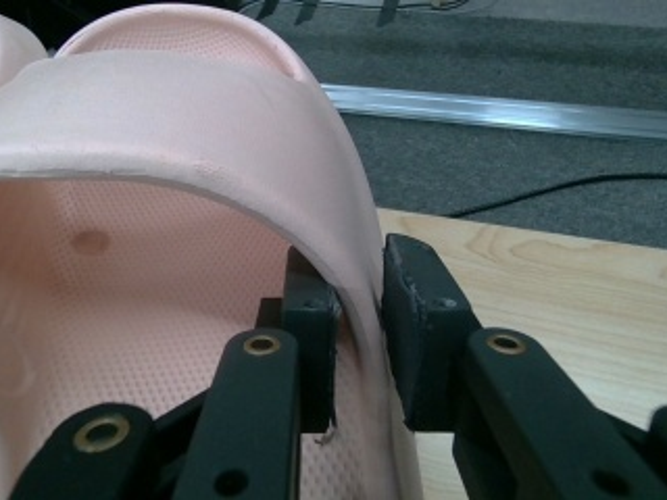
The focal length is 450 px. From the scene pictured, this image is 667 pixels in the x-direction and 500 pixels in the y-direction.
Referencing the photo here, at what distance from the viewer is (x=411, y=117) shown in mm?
1157

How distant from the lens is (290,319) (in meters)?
0.077

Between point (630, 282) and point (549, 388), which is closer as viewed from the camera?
point (549, 388)

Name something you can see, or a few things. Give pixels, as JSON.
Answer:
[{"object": "pink slipper", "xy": [138, 209]}]

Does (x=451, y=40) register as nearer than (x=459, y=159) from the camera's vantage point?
No

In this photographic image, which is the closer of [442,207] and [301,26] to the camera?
[442,207]

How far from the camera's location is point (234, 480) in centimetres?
5.0

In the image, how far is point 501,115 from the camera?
1113 mm

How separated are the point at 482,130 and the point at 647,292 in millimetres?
883

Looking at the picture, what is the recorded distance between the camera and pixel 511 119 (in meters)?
1.103

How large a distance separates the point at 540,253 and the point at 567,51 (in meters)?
1.086

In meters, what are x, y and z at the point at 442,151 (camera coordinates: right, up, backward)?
(0.263, 0.239, -1.101)

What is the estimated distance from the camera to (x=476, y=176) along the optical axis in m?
1.055

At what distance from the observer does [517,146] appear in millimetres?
1067

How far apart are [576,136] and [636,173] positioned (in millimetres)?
150

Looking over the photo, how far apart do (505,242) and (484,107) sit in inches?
35.98

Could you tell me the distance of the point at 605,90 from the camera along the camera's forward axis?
1.094 metres

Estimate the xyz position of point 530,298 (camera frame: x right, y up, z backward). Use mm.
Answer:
(132, -33, -307)
